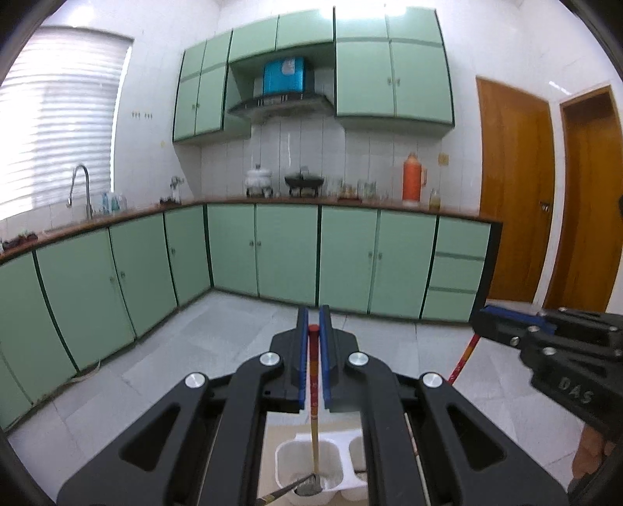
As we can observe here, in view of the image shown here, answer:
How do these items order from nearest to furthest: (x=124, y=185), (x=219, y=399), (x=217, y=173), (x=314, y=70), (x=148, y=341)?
(x=219, y=399) < (x=148, y=341) < (x=124, y=185) < (x=314, y=70) < (x=217, y=173)

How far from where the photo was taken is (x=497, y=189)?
1.509 meters

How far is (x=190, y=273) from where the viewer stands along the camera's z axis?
5.452 ft

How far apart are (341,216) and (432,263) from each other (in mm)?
644

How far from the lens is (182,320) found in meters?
1.477

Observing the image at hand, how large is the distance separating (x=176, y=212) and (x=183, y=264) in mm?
388

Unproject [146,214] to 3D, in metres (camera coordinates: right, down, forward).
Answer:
(-1.023, -0.251, 1.192)

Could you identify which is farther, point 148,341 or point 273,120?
point 273,120

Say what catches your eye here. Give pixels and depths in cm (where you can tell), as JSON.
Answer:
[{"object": "red-topped chopstick", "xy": [313, 393]}, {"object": "dark-handled spoon", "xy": [307, 486]}, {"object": "tiled floor", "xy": [218, 334], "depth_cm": 137.6}, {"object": "white two-part holder", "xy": [338, 438], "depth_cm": 21.9}]

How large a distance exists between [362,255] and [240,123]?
5.080 feet

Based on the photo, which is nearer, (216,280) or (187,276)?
(187,276)

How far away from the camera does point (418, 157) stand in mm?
1676

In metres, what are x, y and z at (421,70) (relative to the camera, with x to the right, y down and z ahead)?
(0.700, -1.200, 1.084)

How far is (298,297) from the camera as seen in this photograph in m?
1.720

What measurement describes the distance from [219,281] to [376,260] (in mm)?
1295

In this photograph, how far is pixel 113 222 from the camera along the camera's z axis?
94.9 centimetres

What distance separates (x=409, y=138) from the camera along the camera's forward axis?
165.1 cm

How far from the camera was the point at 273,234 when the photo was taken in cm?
163.1
